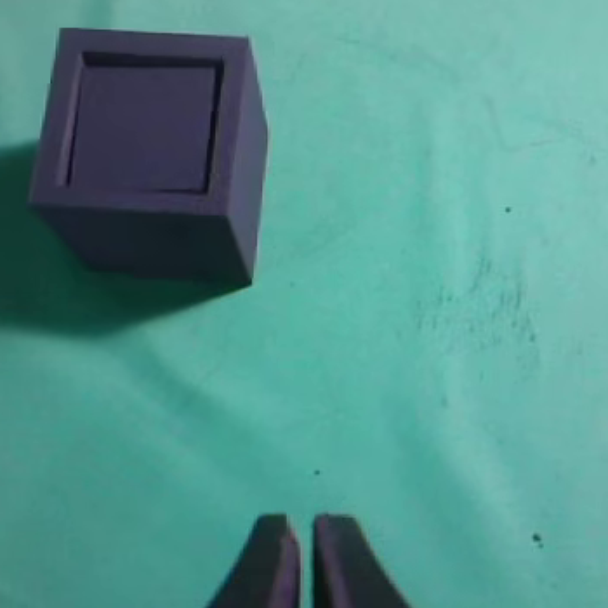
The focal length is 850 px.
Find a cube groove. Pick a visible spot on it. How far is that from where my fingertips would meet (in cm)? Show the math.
Where the fingertips would meet: pixel (296, 508), depth ≈ 12.1 cm
Cube groove: pixel (235, 188), depth ≈ 34.9 cm
Ahead = object depth - fingertip depth = 34.9 - 12.1 = 22.8 cm
Right of the fingertips ≈ -2.7 cm
Down from the fingertips ≈ -8.3 cm
Distance = sqrt(ahead^2 + right^2 + down^2) = sqrt(22.8^2 + (-2.7)^2 + (-8.3)^2) = 24.4 cm
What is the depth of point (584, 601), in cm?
35.8
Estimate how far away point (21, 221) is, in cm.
42.7
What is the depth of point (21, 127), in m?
0.443
